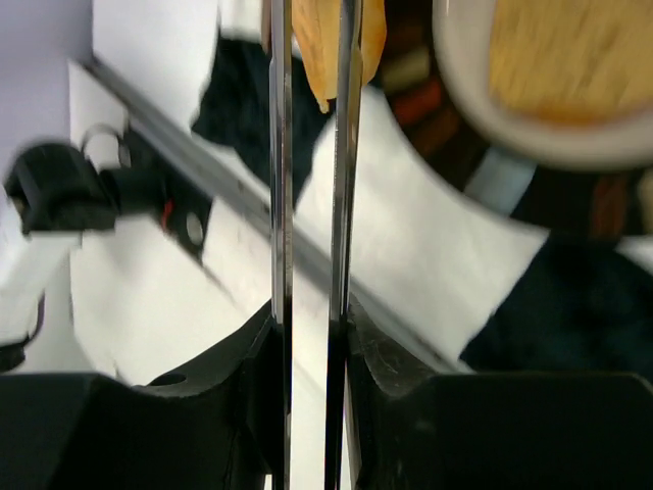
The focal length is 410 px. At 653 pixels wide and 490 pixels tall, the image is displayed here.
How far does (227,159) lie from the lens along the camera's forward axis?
38.7 cm

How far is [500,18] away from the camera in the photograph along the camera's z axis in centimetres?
17.3

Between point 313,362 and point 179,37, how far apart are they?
0.337 m

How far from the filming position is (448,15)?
207 mm

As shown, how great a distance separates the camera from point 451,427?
0.032m

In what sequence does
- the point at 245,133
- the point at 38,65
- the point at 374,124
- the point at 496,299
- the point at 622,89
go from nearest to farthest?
the point at 622,89 → the point at 496,299 → the point at 374,124 → the point at 245,133 → the point at 38,65

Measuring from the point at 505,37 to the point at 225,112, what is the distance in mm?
241

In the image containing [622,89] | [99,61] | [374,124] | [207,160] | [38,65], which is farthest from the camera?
[38,65]

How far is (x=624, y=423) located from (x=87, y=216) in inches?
17.57

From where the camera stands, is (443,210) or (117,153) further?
(117,153)

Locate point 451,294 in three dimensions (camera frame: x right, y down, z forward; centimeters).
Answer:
(7.5, 2.9, 24.7)

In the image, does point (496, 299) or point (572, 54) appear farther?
point (496, 299)

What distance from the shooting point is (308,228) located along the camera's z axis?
0.321 meters

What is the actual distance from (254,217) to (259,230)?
0.013 m

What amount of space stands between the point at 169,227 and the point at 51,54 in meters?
0.333

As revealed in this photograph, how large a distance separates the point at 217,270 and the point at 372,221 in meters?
0.232

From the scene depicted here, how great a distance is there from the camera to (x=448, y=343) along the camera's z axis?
10.08 inches

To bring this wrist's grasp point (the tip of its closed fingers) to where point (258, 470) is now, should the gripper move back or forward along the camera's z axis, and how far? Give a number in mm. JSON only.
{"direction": "back", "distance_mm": 61}

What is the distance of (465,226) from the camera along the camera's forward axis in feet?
0.753

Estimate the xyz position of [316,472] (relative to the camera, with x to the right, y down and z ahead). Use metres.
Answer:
(-0.012, 0.223, 0.398)

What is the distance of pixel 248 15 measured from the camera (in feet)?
1.002

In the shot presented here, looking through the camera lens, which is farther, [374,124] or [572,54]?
[374,124]

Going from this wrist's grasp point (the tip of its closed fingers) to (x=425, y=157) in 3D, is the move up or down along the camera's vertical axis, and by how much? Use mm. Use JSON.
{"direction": "up", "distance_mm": 69}

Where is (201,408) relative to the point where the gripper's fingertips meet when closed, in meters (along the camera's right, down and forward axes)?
(-0.011, 0.001, -0.098)

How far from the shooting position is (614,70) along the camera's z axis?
15.2 centimetres

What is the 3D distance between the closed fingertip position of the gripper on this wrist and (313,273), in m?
0.191

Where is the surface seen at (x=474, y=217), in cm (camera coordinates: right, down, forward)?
(8.2, -1.7, 22.5)
